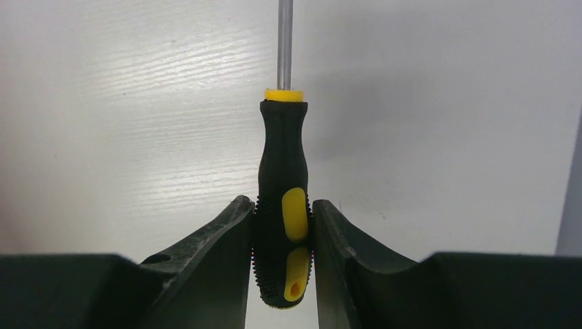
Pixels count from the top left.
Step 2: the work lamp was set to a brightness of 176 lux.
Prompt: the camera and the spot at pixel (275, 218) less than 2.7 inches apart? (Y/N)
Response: N

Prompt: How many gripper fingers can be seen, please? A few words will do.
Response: Two gripper fingers

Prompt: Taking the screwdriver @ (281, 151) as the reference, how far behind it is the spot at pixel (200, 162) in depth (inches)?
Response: With the screwdriver @ (281, 151) set to zero depth, the spot at pixel (200, 162) sits at 4 inches.

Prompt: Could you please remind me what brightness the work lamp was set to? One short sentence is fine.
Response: The work lamp was set to 176 lux.

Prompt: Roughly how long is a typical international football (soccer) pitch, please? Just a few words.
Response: About 105 metres

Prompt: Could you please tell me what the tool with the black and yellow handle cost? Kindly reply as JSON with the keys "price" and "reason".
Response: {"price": null, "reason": "I'm sorry, but the price can't be told from the photo."}

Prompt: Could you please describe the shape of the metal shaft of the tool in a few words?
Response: Long, thin and straight

